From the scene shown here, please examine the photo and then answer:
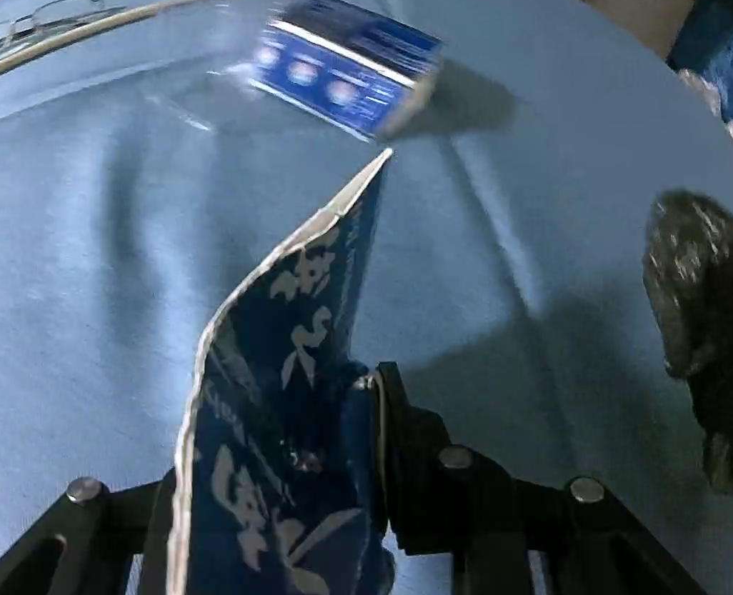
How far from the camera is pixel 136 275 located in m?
0.148

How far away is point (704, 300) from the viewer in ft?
0.376

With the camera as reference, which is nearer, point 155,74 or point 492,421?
point 492,421

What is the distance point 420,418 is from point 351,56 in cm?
17.0

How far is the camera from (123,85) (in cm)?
19.9

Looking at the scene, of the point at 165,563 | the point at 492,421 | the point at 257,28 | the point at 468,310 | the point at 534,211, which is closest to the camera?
the point at 165,563

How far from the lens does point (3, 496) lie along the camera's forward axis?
3.88 inches

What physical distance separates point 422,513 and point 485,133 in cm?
20.8

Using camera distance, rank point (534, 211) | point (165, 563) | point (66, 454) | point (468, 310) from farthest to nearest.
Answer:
point (534, 211) → point (468, 310) → point (66, 454) → point (165, 563)

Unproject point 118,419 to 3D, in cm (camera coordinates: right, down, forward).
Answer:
(-7.9, 4.2, 12.3)

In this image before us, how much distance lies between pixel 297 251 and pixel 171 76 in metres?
0.199

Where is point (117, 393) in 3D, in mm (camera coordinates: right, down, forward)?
(-82, 34, 127)

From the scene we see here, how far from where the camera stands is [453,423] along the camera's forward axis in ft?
0.477

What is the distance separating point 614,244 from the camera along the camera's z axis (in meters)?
0.204

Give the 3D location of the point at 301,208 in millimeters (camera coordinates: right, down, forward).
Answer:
(-26, -36, 177)

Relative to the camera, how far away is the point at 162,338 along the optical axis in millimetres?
139

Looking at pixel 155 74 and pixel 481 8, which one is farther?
pixel 481 8

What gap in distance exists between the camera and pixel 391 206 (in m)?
0.187

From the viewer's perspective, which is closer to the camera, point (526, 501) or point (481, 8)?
point (526, 501)

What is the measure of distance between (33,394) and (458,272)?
16.9 centimetres

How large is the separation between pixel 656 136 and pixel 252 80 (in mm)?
306

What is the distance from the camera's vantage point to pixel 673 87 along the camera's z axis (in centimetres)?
36.0

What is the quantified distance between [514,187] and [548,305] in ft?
0.218
